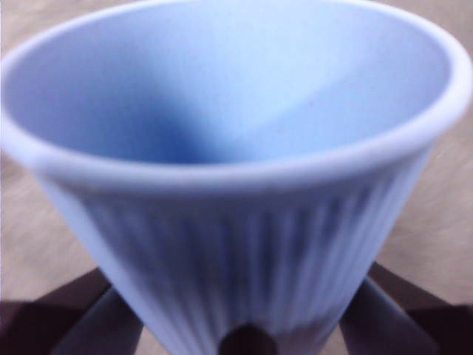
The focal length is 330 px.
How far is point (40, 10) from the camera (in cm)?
39.4
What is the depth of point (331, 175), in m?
0.050
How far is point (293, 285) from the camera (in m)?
0.063
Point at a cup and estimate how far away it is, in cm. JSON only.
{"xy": [244, 186], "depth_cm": 4.8}
